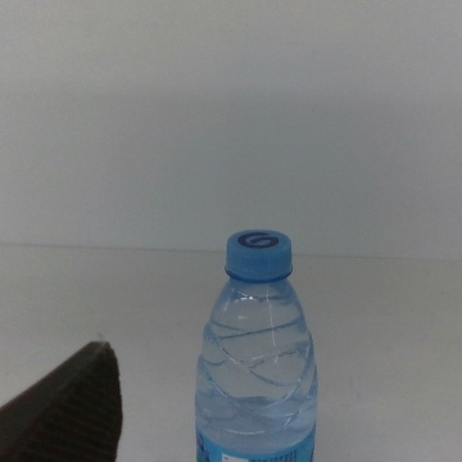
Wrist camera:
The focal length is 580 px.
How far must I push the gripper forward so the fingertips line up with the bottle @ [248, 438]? 12.5 cm ahead.
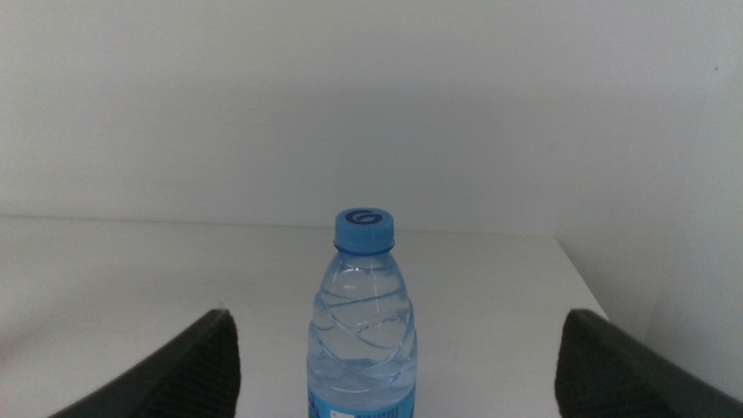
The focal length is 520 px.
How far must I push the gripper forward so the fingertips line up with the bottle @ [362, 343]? 12.8 cm ahead.
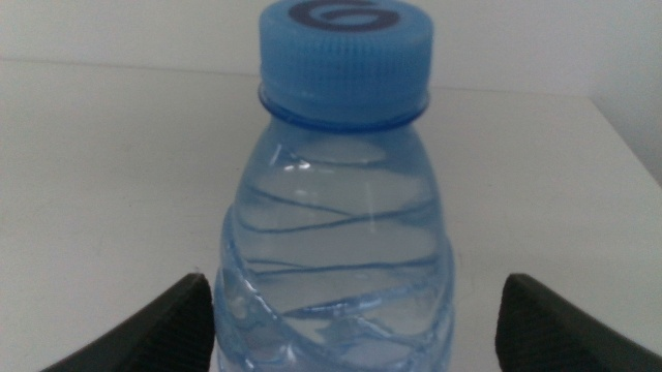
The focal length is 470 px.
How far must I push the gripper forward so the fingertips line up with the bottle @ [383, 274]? 11.4 cm ahead.
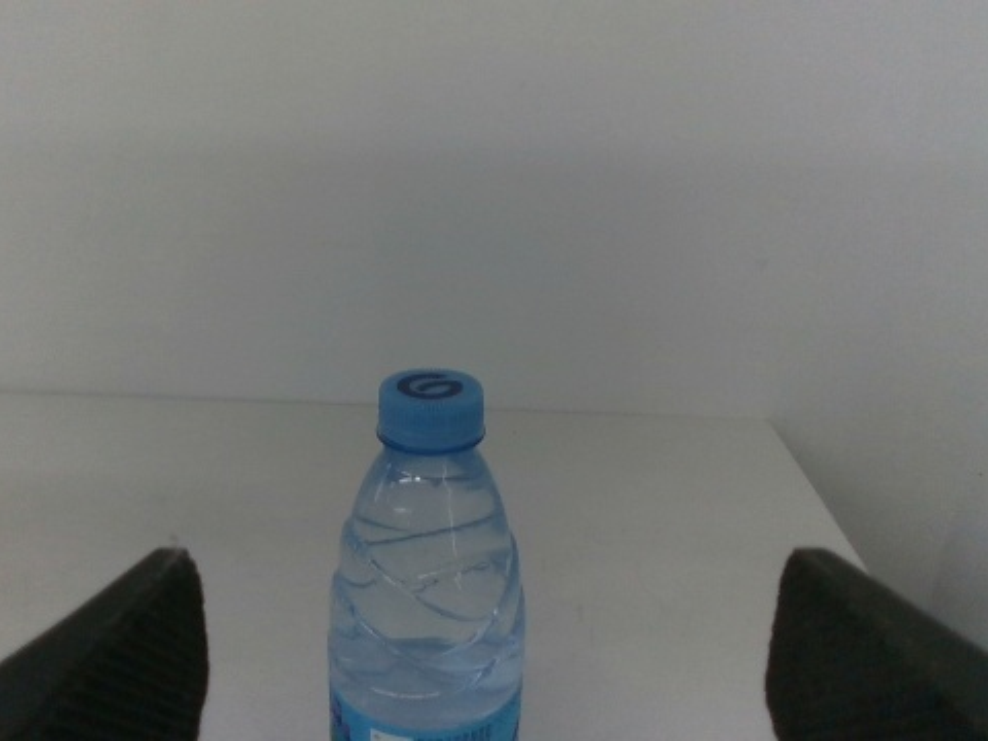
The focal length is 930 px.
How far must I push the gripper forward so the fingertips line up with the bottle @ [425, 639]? 12.6 cm ahead.
